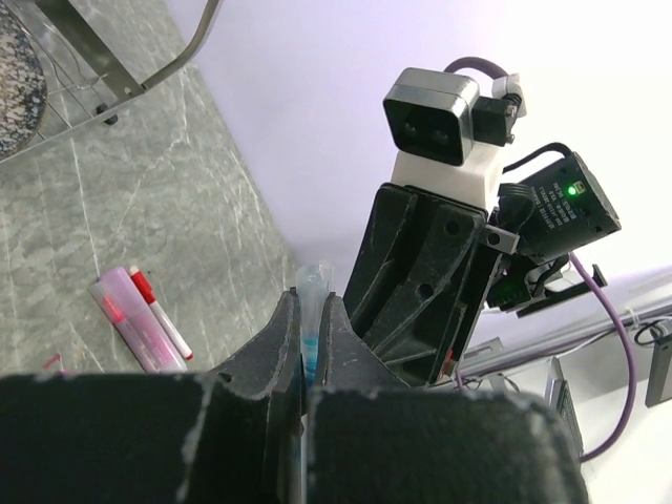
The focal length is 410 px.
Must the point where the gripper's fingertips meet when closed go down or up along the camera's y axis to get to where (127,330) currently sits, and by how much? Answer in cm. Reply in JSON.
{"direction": "down", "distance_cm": 5.0}

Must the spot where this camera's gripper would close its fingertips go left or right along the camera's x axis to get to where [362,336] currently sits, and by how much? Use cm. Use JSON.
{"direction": "right", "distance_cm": 1.9}

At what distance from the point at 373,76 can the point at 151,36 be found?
0.39 m

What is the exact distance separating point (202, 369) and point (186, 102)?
1.488ft

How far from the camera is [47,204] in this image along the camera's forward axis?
13.80 inches

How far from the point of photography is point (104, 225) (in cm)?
40.1

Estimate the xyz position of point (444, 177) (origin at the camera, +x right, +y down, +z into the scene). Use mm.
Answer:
(58, -40, 216)

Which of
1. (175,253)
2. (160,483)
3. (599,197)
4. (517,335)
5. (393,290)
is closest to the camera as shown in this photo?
(160,483)

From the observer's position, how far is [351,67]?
77.7cm

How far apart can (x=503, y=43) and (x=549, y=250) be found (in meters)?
0.61

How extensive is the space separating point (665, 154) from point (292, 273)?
0.70 m

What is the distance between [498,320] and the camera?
0.86 m

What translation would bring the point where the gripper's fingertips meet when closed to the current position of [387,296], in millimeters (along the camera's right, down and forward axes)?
(33, 4, 60)

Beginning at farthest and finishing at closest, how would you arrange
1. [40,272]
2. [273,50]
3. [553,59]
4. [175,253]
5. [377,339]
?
[273,50] → [553,59] → [175,253] → [40,272] → [377,339]

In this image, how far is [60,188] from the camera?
0.37m

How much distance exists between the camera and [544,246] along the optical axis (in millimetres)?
254

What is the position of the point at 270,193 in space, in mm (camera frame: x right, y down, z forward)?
(-132, -126, 848)

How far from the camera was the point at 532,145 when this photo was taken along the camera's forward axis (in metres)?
0.75

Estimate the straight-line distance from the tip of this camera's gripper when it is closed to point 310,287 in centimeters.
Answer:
1.7

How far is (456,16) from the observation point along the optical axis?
72.3cm

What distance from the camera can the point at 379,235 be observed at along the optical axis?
21.1cm

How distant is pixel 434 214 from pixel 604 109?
2.289ft

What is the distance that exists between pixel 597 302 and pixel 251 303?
681 mm

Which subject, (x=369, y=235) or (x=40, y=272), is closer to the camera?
(x=369, y=235)

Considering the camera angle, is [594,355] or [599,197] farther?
[594,355]

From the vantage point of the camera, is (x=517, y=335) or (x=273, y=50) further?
(x=517, y=335)

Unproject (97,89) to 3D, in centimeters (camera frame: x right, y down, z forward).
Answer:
(-26.8, -18.6, 45.8)
